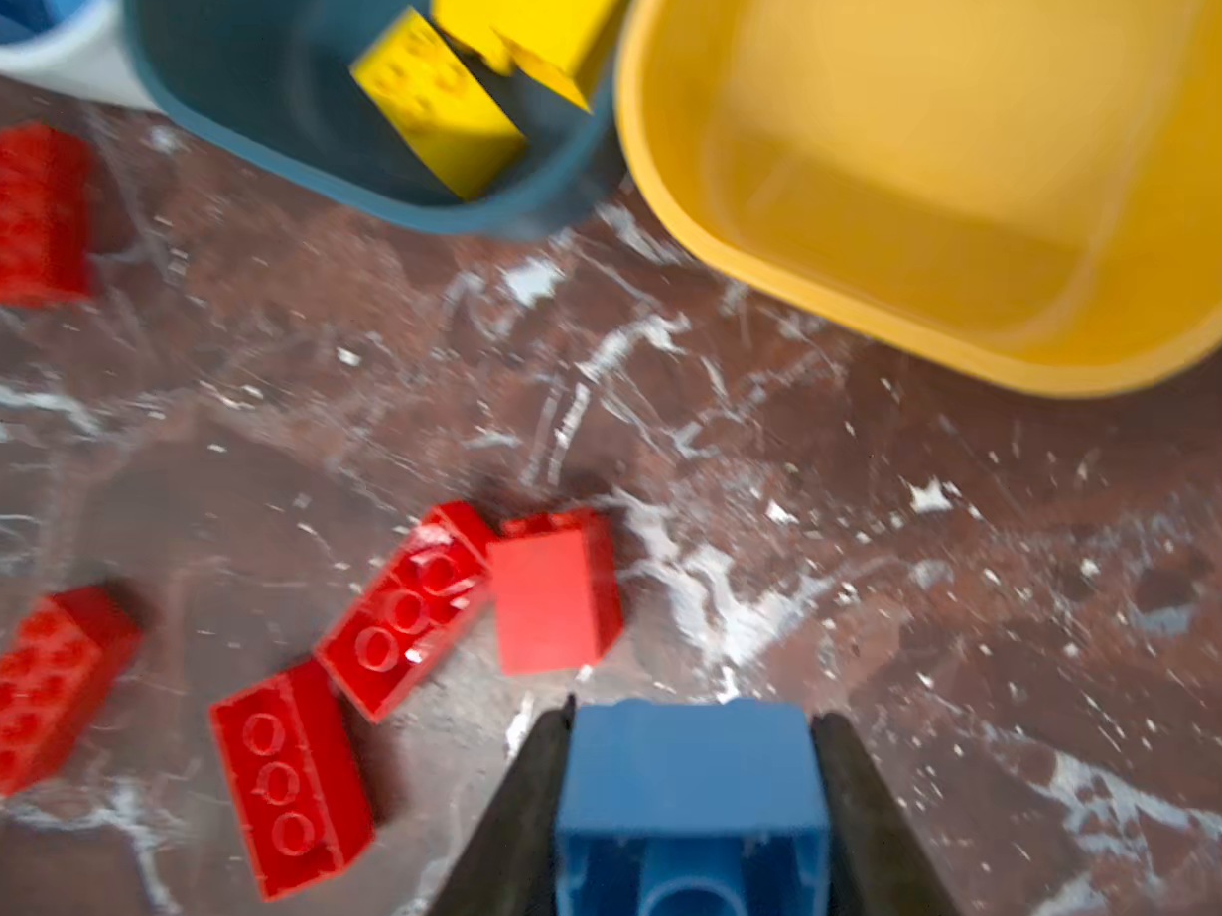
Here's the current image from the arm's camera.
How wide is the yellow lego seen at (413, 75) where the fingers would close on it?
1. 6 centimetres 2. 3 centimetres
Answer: 2.
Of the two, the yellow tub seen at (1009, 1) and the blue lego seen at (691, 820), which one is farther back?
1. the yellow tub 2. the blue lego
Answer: 1.
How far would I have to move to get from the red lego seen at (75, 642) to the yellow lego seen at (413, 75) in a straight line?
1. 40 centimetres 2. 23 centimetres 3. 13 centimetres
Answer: 2.
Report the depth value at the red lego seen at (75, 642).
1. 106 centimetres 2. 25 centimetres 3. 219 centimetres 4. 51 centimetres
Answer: 2.
